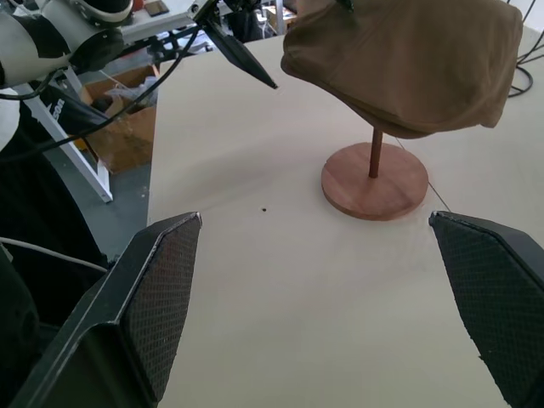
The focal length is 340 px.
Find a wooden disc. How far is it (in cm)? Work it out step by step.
Position in the image: (386, 197)
Opposite edges: (321, 179), (427, 184)
Apparent span = √((427 − 321)² + (184 − 179)²) = 106 px
True span ≈ 13.8 cm
Depth = focal length × true span ÷ apparent span = 340 × 13.8 ÷ 106 = 44.3 cm
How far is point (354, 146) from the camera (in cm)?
50.3
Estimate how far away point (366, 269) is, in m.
0.376
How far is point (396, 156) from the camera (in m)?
0.477
